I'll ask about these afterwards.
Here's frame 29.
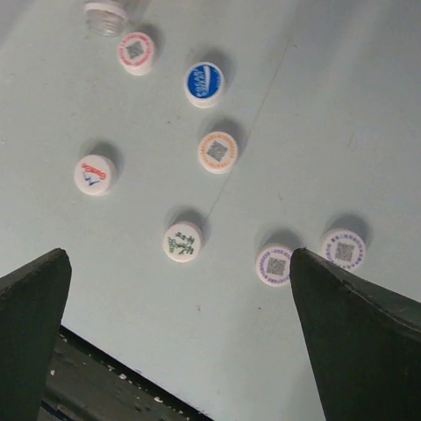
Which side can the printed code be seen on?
right
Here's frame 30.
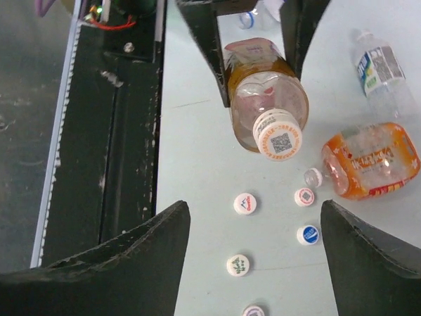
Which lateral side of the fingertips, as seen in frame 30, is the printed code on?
right
